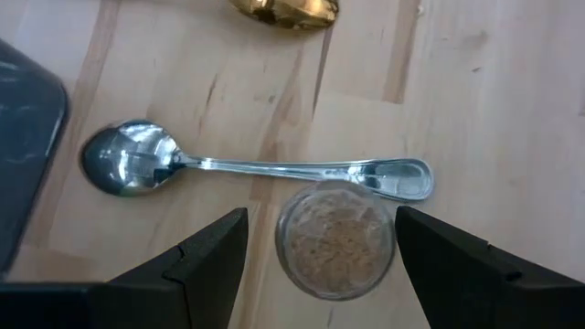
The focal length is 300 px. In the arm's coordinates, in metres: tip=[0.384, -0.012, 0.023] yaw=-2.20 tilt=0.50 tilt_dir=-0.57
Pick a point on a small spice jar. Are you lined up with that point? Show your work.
Small spice jar: pixel (336, 239)
Spot straight below the gripper: (322, 219)
Error right in the image ~ 0.003 m
Error up in the image ~ -0.006 m
Image right, in the arm's axes = (cos(yaw), sin(yaw)) = (cos(-2.20), sin(-2.20)) = (-0.589, -0.808)
Image up, in the arm's axes = (-sin(yaw), cos(yaw)) = (0.808, -0.589)
Move = error right * image right + error up * image up = 0.003 * (-0.589, -0.808) + (-0.006) * (0.808, -0.589) = (-0.007, 0.001) m
Target = tip + move = (0.384, -0.012) + (-0.007, 0.001) = (0.377, -0.011) m
Distance to move = sqrt((-0.007)**2 + 0.001**2) = 0.007 m
Lined up (within 0.02 m)? 0.007 < 0.02, so yes
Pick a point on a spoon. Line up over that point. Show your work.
Spoon: pixel (255, 169)
Spot straight below the gripper: (322, 219)
Error right in the image ~ -0.030 m
Error up in the image ~ 0.023 m
Image right, in the arm's axes = (cos(yaw), sin(yaw)) = (cos(-2.20), sin(-2.20)) = (-0.589, -0.808)
Image up, in the arm's axes = (-sin(yaw), cos(yaw)) = (0.808, -0.589)
Move = error right * image right + error up * image up = -0.030 * (-0.589, -0.808) + 0.023 * (0.808, -0.589) = (0.036, 0.011) m
Target = tip + move = (0.384, -0.012) + (0.036, 0.011) = (0.420, -0.001) m
Distance to move = sqrt(0.036**2 + 0.011**2) = 0.038 m
Lined up to begin with (within 0.02 m)? 0.038 >= 0.02, so no
